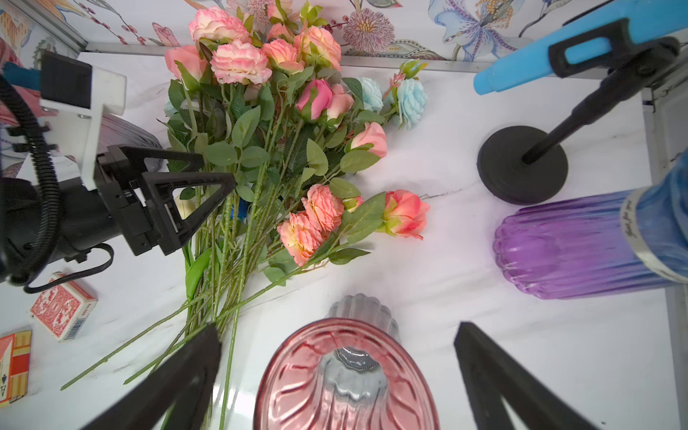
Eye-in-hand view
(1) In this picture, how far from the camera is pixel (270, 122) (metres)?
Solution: About 0.343 metres.
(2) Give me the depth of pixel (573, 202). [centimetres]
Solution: About 24.0 centimetres.
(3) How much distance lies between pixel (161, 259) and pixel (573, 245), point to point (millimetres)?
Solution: About 546 millimetres.
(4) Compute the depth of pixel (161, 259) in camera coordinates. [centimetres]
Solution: About 40.4 centimetres.
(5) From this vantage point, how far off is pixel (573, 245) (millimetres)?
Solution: About 221 millimetres.
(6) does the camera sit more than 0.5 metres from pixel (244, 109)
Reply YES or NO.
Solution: NO.
